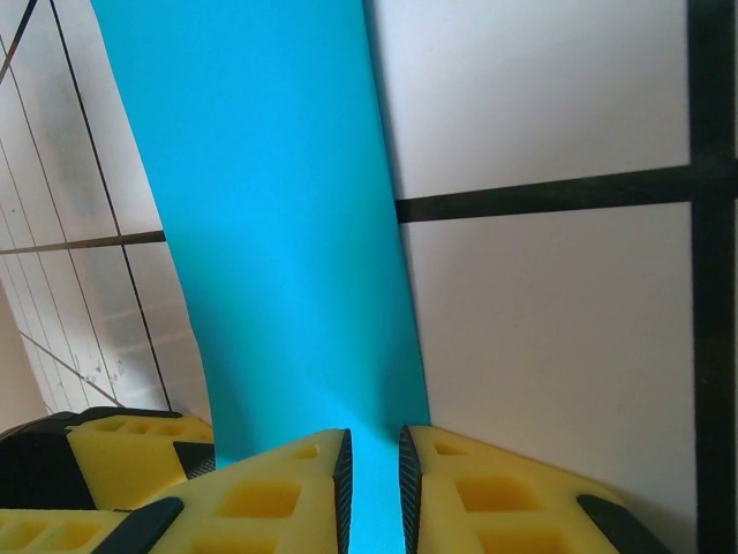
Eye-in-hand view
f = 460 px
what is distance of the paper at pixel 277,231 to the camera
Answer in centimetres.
10.4 cm.
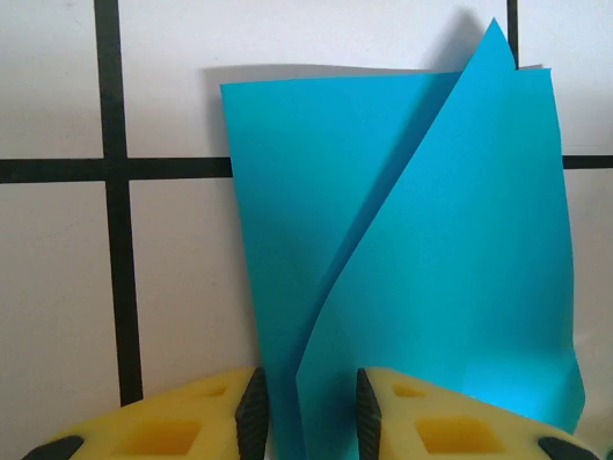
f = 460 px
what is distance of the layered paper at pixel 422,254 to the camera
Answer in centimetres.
10.6 cm.
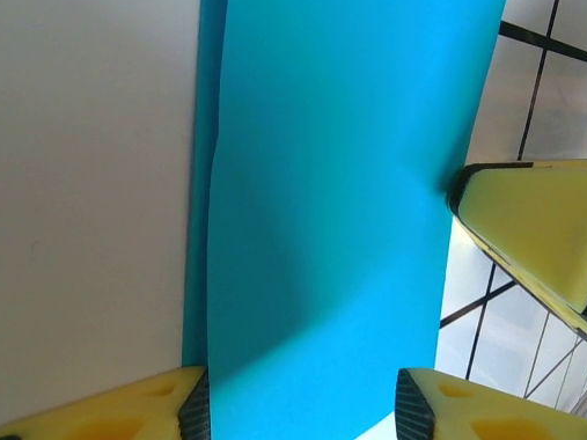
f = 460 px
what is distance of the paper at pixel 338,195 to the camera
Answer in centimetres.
10.3 cm.
